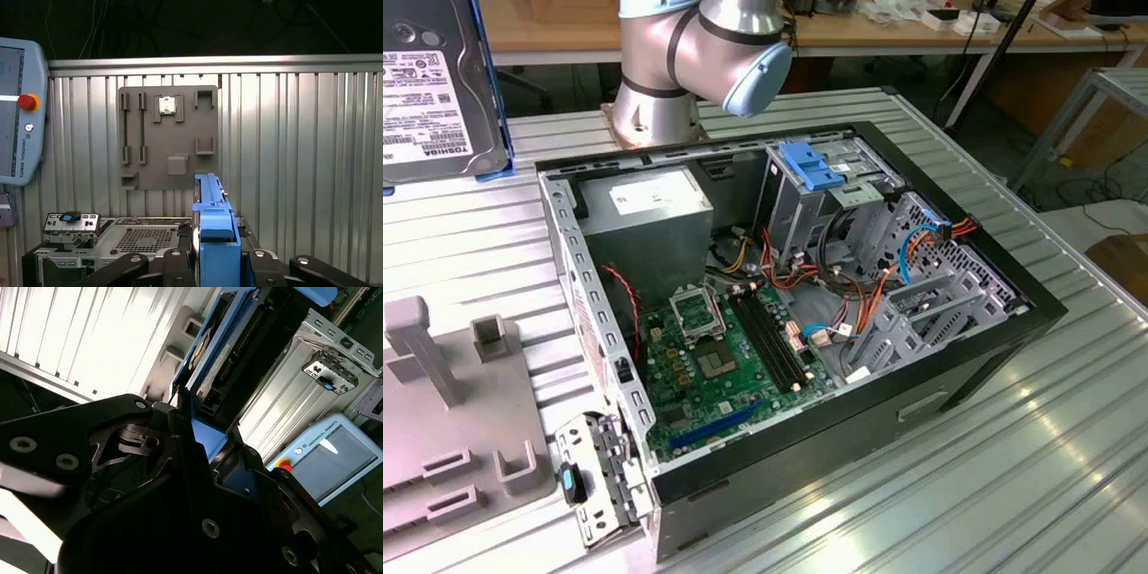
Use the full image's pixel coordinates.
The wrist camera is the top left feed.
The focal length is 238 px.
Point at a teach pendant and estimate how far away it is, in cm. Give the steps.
Position in the image: (17, 113)
Edges: (24, 40), (24, 184)
Apparent size = 184 - 40 = 144 px
Real size ≈ 29.2 cm
Distance = focal length · real size / apparent size = 238 · 29.2 / 144 = 48.3 cm
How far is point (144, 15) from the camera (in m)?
1.304
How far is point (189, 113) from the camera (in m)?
0.491
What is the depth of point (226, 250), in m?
0.121
